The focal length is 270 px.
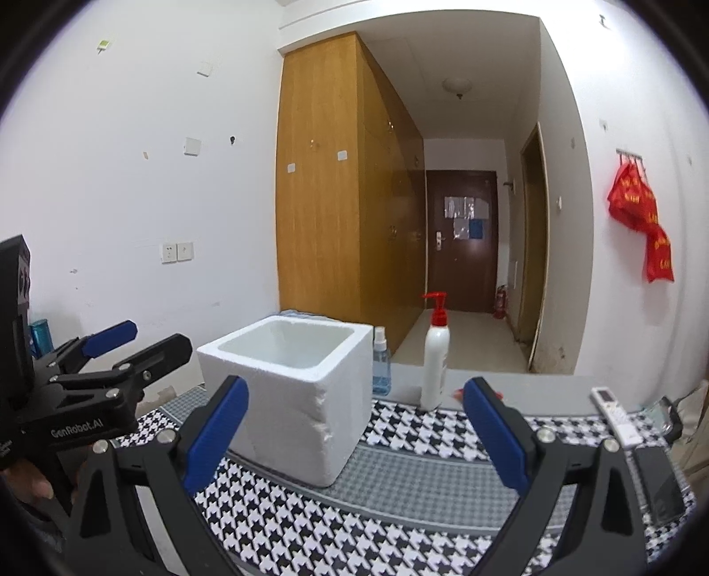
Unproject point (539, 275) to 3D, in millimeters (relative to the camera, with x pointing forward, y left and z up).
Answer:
(2260, -1854, 263)

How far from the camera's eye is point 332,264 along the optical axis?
1.600 meters

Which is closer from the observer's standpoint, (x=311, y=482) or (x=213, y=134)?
(x=311, y=482)

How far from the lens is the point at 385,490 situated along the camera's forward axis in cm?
26.9

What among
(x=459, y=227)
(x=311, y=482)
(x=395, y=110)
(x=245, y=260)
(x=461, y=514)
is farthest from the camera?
(x=459, y=227)

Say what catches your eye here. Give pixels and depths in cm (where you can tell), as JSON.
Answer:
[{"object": "blue spray bottle", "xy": [381, 366], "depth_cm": 48.7}, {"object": "dark phone", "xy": [660, 483]}, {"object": "white pump bottle", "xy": [437, 359], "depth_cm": 41.1}, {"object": "mat", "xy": [399, 523], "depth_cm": 21.8}, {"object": "foam box", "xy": [295, 395], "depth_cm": 24.4}, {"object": "remote", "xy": [616, 414]}]

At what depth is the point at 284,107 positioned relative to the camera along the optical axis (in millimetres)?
1483

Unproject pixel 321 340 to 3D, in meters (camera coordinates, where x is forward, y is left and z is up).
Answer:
(0.407, 0.051, -0.060)

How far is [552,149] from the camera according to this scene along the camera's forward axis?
1286 millimetres

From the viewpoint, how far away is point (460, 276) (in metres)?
3.669

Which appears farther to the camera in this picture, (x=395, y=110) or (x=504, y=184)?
(x=504, y=184)

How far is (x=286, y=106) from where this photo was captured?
4.836 feet

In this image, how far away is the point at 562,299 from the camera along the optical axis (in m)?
1.349

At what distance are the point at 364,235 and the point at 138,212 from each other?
3.997 feet

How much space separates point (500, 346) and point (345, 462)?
2.622 meters

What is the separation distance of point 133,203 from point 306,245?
3.465 ft

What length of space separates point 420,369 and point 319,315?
1187 mm

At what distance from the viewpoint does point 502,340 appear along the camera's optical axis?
2608mm
